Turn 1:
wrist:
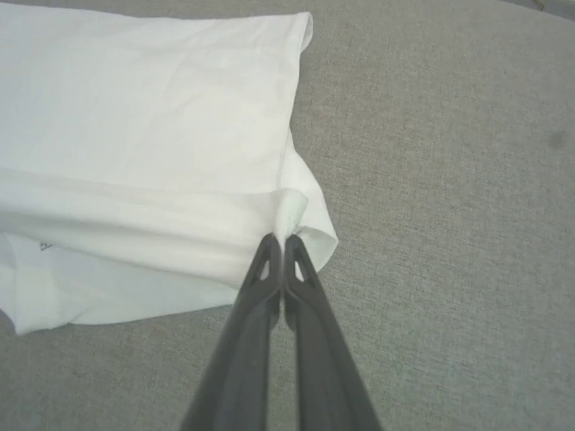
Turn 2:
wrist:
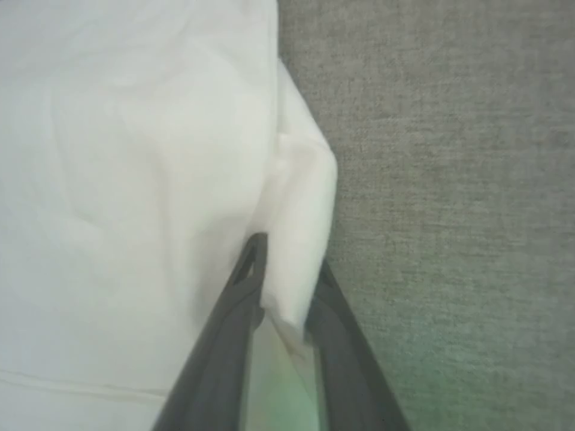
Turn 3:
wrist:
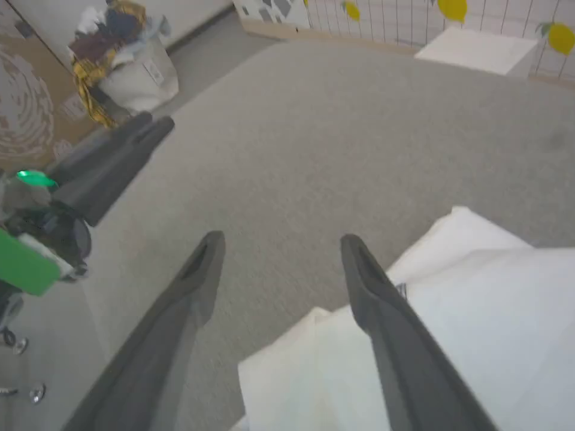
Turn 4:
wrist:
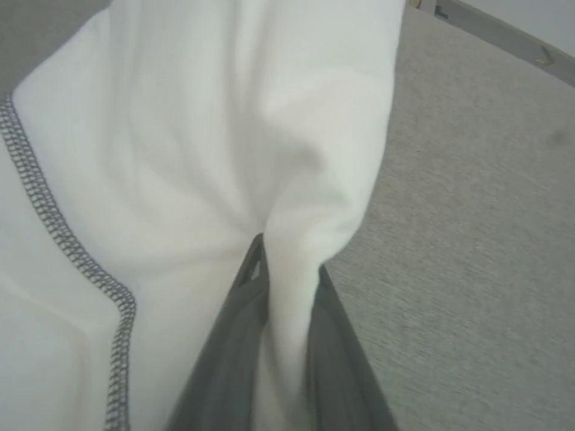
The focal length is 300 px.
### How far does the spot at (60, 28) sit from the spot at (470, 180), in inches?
About 9.9 in, straight-line.

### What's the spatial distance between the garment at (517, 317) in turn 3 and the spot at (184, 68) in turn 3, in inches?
approx 72.7 in

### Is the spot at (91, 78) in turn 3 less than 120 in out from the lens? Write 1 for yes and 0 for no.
1

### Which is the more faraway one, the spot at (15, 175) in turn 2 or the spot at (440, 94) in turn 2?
The spot at (15, 175) in turn 2 is further away.

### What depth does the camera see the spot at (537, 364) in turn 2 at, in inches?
The camera is 3.5 in from the spot at (537, 364) in turn 2.

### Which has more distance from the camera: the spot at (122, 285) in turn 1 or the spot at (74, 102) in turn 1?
The spot at (74, 102) in turn 1 is more distant.

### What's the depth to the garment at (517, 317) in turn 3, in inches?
Its depth is about 6.7 in.

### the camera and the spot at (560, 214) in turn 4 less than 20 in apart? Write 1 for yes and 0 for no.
1

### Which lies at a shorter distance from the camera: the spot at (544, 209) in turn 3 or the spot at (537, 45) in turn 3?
The spot at (544, 209) in turn 3, I think.

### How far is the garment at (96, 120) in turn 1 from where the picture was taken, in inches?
It's about 6.6 in away.

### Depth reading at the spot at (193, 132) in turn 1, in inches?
The camera is 6.5 in from the spot at (193, 132) in turn 1.

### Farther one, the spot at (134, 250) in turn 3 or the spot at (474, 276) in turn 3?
The spot at (134, 250) in turn 3 is more distant.

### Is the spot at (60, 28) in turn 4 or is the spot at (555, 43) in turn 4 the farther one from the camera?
The spot at (555, 43) in turn 4 is the farther one.

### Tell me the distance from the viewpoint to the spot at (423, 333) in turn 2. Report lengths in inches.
3.8 in from the camera.

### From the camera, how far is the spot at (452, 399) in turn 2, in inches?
About 3.7 in.

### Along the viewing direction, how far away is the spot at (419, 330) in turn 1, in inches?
The spot at (419, 330) in turn 1 sits about 6.0 in away.

